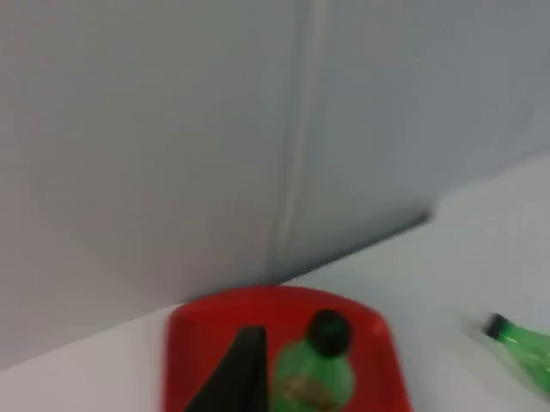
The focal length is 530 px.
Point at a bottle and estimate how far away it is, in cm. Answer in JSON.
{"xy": [312, 378], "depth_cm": 37.7}
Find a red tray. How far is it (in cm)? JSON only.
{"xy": [203, 326], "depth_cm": 57.7}
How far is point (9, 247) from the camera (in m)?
0.403
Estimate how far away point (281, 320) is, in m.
0.592
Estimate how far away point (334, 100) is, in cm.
48.1
